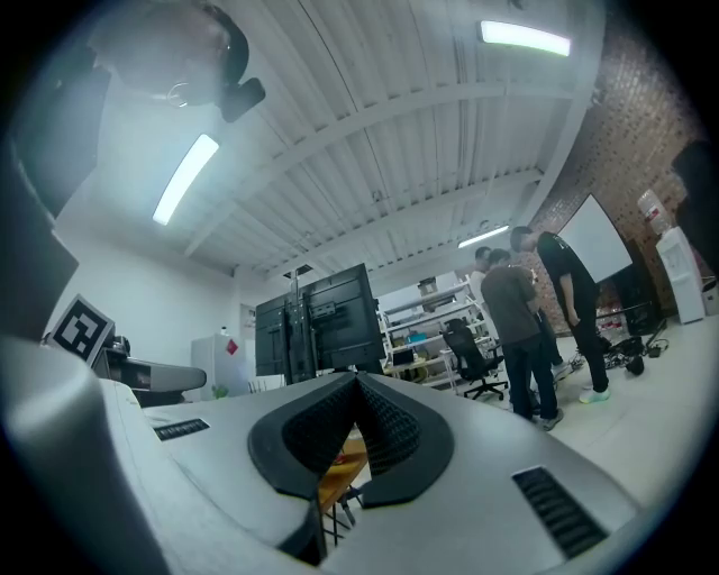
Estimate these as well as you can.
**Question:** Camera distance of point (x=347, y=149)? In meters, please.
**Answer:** 1.677 m

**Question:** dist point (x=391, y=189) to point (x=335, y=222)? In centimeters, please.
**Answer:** 105.6 cm

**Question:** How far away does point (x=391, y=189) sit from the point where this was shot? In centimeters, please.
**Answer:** 233.5 cm

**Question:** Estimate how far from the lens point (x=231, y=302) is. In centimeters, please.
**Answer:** 273.4 cm

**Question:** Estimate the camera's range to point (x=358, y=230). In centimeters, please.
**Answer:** 295.7 cm

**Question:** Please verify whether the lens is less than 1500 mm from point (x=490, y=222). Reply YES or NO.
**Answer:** NO

